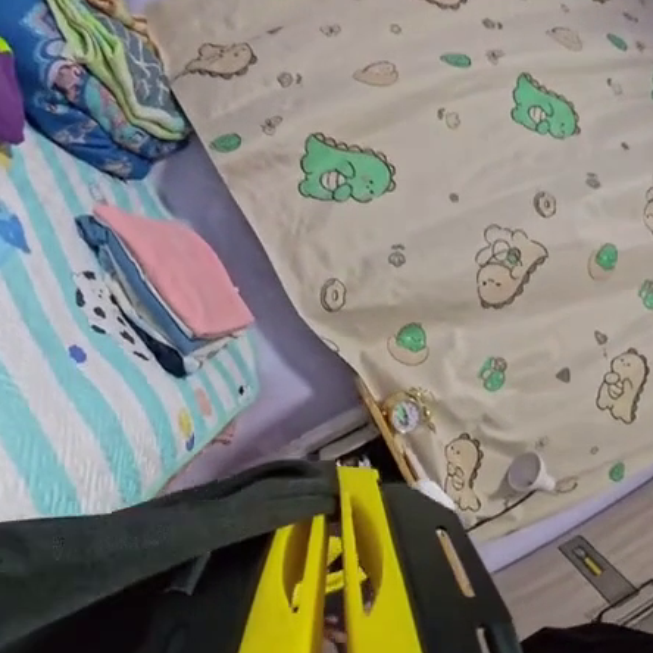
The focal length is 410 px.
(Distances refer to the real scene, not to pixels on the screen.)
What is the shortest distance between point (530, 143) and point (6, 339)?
159.9 centimetres

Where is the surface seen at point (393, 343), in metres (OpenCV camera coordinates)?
(0.231, 0.054, 1.448)

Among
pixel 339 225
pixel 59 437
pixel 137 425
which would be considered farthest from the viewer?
pixel 339 225

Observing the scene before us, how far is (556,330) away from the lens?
1427 millimetres

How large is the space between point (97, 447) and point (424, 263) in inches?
45.13

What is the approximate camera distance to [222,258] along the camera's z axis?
1.45 m

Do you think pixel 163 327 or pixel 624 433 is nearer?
pixel 163 327

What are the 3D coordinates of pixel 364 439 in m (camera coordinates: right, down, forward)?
(0.100, 0.293, 1.066)

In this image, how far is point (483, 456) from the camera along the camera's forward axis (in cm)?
144.7

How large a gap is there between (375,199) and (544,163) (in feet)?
2.10

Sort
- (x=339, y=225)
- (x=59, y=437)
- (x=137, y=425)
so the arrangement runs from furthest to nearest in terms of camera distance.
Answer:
(x=339, y=225) → (x=137, y=425) → (x=59, y=437)

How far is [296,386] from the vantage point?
1.52 metres

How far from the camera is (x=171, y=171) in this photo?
145.9 centimetres

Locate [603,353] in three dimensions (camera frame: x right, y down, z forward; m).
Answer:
(1.077, 0.037, 1.428)

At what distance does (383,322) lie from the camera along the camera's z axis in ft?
4.69

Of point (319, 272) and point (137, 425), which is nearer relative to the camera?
point (137, 425)

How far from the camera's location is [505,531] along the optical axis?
1500mm

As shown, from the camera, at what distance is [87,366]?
615 mm

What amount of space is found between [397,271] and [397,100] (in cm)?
58.9

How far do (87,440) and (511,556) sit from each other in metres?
1.77

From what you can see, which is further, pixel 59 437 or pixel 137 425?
pixel 137 425

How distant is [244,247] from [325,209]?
30.2 cm

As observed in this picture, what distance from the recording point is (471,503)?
1.39 metres
